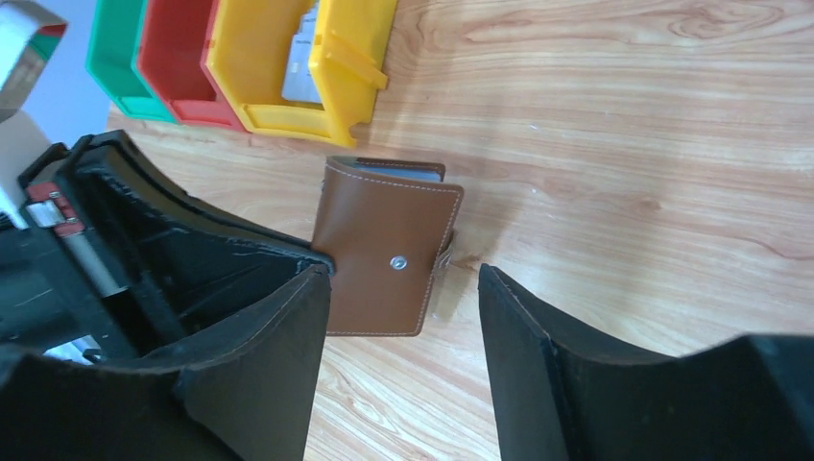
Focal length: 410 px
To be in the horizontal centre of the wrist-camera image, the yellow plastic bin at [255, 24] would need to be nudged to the right.
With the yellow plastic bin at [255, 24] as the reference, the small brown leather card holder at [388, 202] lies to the right in the picture.
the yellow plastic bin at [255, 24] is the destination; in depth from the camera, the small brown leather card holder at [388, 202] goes farther
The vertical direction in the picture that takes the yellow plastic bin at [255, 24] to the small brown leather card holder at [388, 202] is down.
